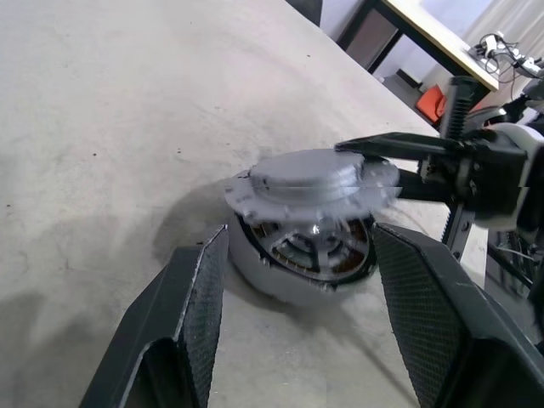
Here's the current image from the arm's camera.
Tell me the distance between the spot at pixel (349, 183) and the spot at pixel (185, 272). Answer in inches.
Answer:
That's roughly 3.7 inches.
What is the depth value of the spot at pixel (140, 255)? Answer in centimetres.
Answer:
Somewhere near 13.0 centimetres.
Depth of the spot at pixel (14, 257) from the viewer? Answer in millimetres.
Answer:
109 millimetres from the camera.
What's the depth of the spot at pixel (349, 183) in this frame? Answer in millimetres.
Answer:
It's 147 millimetres away.
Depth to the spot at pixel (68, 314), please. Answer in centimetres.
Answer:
Its depth is about 10.4 centimetres.
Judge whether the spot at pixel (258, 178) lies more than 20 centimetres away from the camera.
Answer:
no
